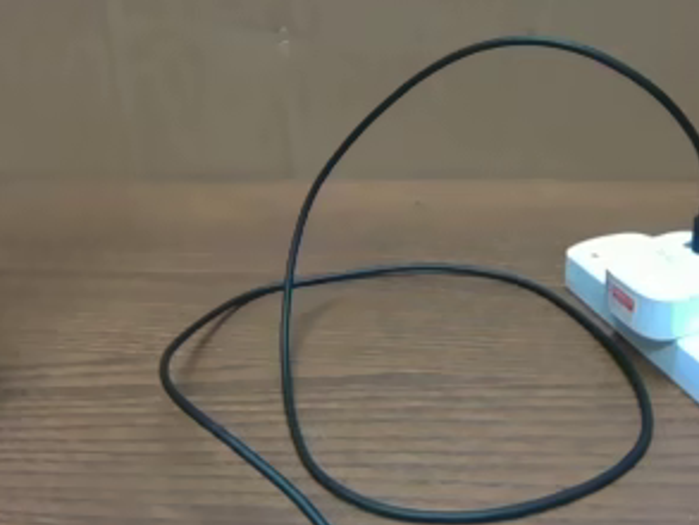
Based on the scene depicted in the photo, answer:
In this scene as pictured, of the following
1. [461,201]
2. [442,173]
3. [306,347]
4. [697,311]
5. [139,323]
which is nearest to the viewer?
[697,311]

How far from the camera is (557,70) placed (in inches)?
22.67

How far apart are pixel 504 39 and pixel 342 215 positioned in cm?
17.8

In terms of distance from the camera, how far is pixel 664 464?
34.4cm

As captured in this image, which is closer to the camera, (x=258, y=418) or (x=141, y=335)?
(x=258, y=418)

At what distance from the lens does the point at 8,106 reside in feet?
2.219

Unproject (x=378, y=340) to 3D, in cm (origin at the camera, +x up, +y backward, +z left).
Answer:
(-4.3, -44.3, -1.7)

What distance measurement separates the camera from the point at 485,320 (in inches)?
17.78

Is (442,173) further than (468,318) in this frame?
Yes

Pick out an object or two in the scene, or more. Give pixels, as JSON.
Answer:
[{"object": "cable", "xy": [287, 309]}]

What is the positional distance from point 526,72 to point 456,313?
22.5cm

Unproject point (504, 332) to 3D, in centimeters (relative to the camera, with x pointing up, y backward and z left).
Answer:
(-3.9, -43.8, -8.7)

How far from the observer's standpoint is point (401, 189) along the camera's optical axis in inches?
24.33

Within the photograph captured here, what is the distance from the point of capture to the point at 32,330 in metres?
0.478

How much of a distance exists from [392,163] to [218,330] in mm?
240

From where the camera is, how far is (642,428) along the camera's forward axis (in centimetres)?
36.3

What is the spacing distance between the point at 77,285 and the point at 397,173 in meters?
0.266

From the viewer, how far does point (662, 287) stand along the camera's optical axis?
0.377 m
